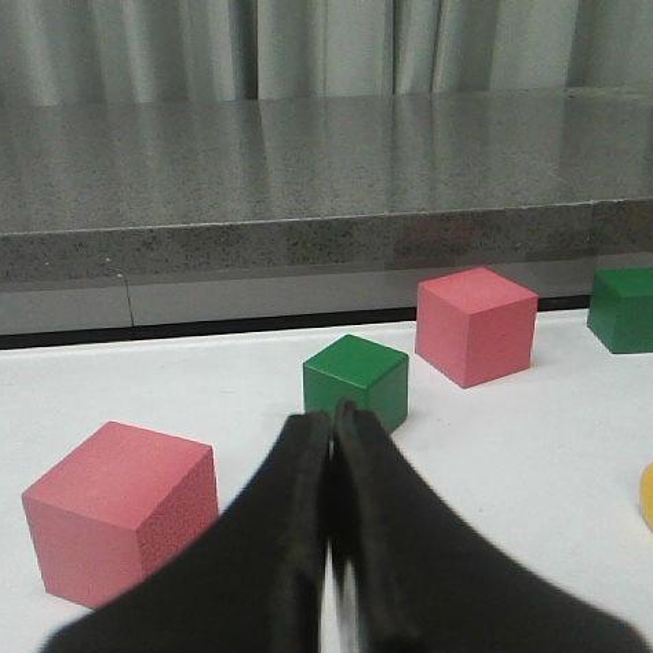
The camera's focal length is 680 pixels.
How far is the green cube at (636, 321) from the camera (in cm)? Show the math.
Physical size ~ 6.4 cm
Endpoints: (636, 269), (636, 351)
Size in pixels = 351 - 269 = 82 px
Depth = focal length * physical size / size in pixels = 680 * 6.4 / 82 = 53.1 cm
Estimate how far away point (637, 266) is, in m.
0.553
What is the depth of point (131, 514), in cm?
28.6
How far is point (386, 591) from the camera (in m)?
0.062
